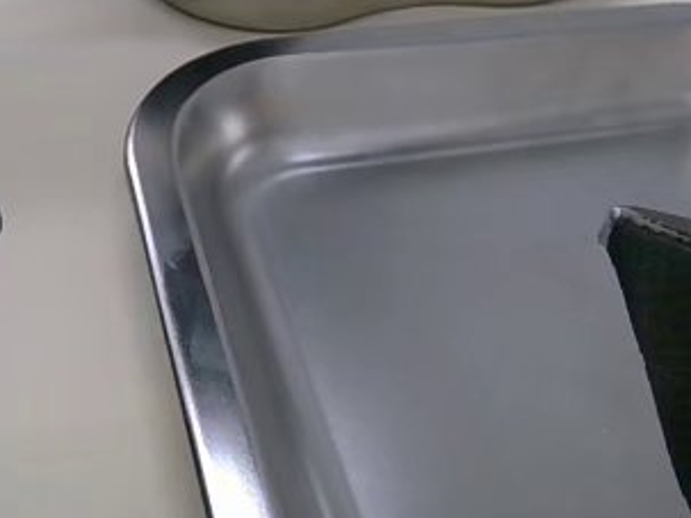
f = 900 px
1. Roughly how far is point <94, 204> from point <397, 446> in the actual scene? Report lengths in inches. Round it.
I get 4 inches.
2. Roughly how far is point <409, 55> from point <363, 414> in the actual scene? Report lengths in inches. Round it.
I get 4 inches.
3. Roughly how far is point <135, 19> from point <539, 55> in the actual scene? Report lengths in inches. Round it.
I get 5 inches.
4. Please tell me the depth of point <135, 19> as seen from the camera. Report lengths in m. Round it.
Somewhere near 0.28 meters.
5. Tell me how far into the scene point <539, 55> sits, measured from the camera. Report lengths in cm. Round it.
It's roughly 26 centimeters from the lens.
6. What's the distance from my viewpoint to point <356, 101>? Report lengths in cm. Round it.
Point <356, 101> sits about 24 centimeters away.
